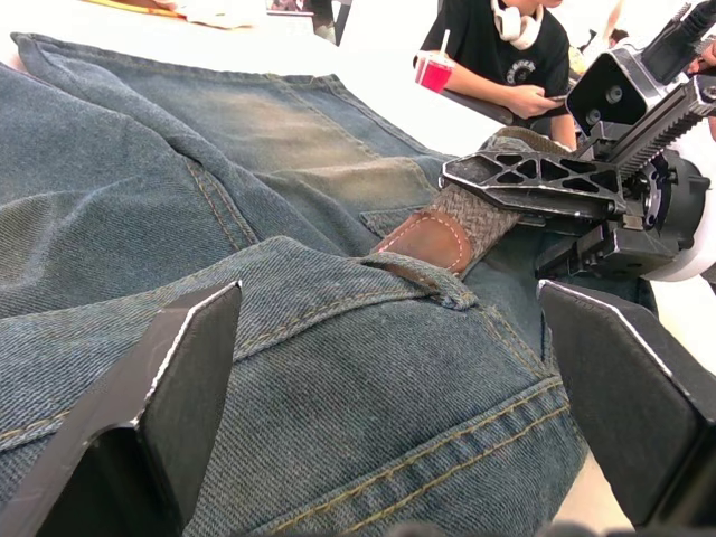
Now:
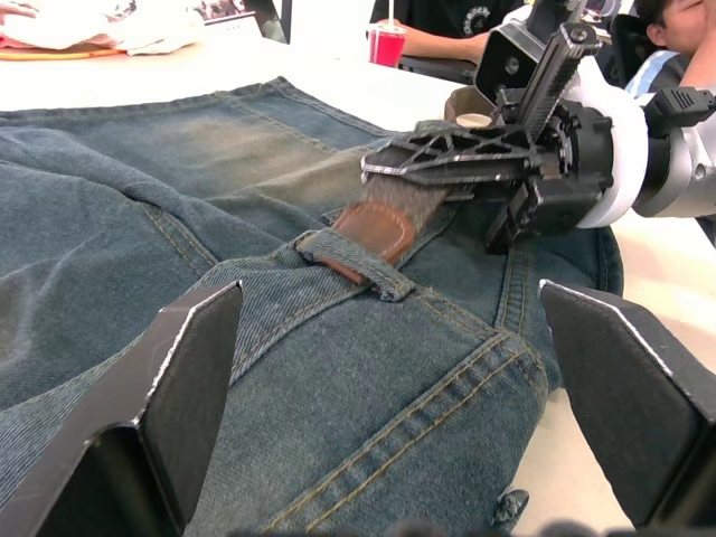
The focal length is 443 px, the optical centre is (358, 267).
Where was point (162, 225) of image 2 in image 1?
[202, 183]
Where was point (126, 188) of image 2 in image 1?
[172, 138]
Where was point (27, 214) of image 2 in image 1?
[62, 141]
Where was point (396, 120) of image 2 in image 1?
[438, 142]
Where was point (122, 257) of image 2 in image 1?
[154, 206]
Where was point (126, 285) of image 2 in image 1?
[154, 235]
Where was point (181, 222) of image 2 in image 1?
[222, 184]
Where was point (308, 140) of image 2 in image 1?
[352, 140]
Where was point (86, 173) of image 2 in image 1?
[132, 115]
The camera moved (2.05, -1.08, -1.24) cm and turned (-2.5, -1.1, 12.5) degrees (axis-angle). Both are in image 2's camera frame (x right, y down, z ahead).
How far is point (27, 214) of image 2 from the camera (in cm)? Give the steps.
Match in image 1: (62, 141)
Lens distortion: small
With the camera's turn undone = (62, 141) rotated by (2.5, 1.1, -12.5) degrees = (49, 188)
Shift in y = 188 - 214 = -26 px
Pixels from centre = 188 - 267 = -79 px
Depth = (focal length * move down - pixels from centre * move ahead) / shift = (443 * (-1.08) - (-79) * (-1.24)) / (-26) = (-478.44 - 97.96) / (-26) = -576.4 / (-26) = 22.2 cm
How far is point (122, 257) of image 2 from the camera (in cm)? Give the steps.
Match in image 1: (154, 206)
Lens distortion: small
With the camera's turn undone = (154, 206) rotated by (2.5, 1.1, -12.5) degrees = (153, 232)
Shift in x = 153 - 122 = 31 px
Pixels from centre = 153 - 358 = -205 px
Depth = (focal length * move right - pixels from centre * move ahead) / shift = (443 * 2.05 - (-205) * (-1.24)) / 31 = (908.15 - 254.2) / 31 = 653.95 / 31 = 21.1 cm
